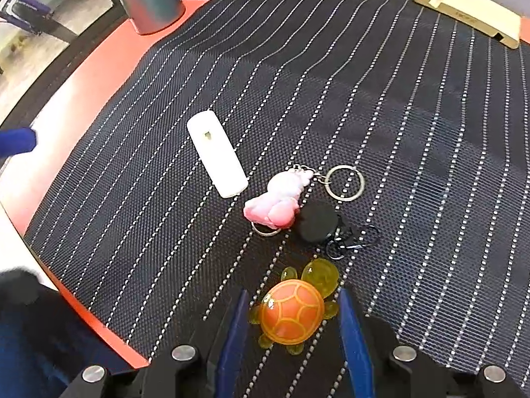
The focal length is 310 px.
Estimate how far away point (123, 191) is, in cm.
20.2
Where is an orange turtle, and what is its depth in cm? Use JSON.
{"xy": [292, 310], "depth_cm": 11.5}
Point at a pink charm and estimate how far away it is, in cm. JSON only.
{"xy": [276, 209], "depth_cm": 16.4}
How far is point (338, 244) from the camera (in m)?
0.170
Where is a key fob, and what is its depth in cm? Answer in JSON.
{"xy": [317, 220], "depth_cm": 17.0}
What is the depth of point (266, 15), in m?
0.266
